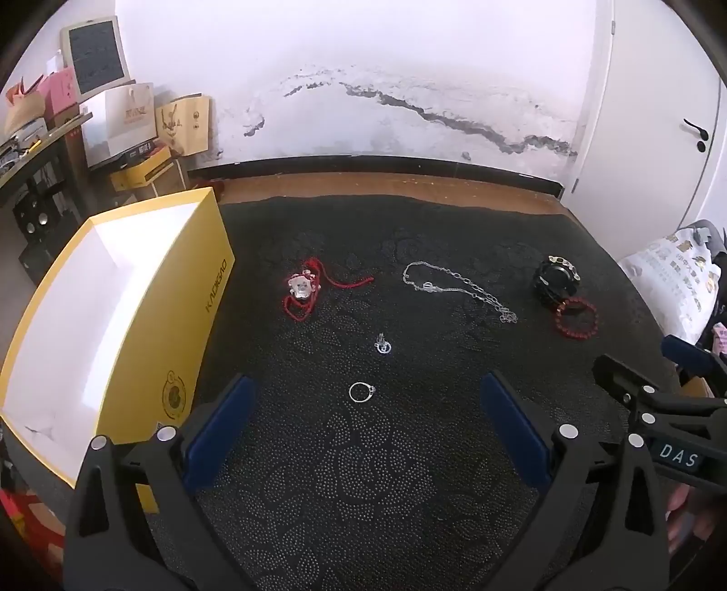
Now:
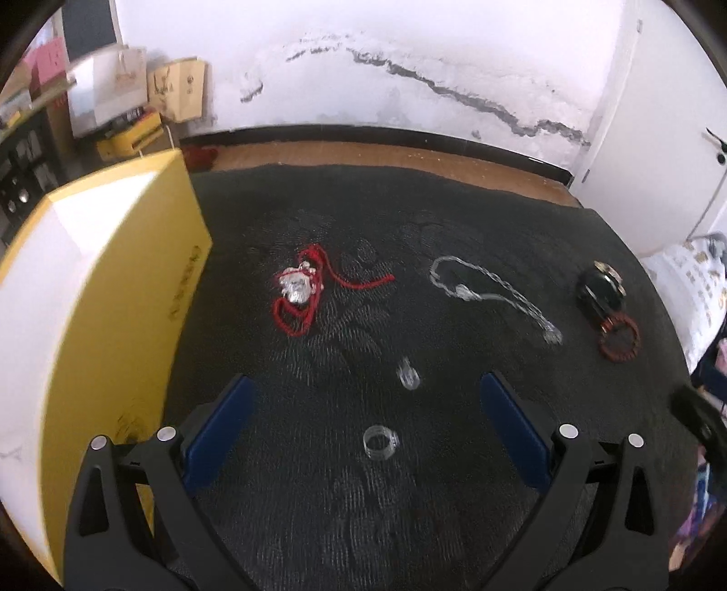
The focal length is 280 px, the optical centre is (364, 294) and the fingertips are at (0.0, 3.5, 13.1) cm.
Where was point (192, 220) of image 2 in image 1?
[221, 239]
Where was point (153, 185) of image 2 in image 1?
[195, 213]
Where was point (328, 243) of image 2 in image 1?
[323, 256]
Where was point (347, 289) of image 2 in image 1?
[338, 288]
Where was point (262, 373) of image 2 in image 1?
[275, 348]
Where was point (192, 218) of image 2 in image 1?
[221, 238]
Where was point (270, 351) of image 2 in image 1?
[281, 333]
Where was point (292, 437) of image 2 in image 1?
[296, 392]
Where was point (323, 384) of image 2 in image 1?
[320, 354]
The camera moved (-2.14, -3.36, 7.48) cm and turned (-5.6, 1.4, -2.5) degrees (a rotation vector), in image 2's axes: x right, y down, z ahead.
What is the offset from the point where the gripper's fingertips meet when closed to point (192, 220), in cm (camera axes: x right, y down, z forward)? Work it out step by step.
In image 1: (221, 239)
Lens distortion: too large to triangulate
Depth ≈ 20.3 cm
Right of the camera ≈ -14.9 cm
Down from the camera ≈ -6.4 cm
From the fingertips = (right, down, depth) - fingertips = (-14.9, -6.4, 20.3) - (0.0, 3.5, 13.1) = (-14.9, -9.9, 7.2) cm
Is that point where the fingertips would close? no
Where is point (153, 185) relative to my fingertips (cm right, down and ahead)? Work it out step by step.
In image 1: (195, 213)
Lens distortion: too large to triangulate
Depth ≈ 13.8 cm
Right of the camera ≈ -14.3 cm
Down from the camera ≈ -7.4 cm
From the fingertips = (right, down, depth) - fingertips = (-14.3, -7.4, 13.8) - (0.0, 3.5, 13.1) = (-14.3, -10.9, 0.7) cm
Is that point where the fingertips would close? no
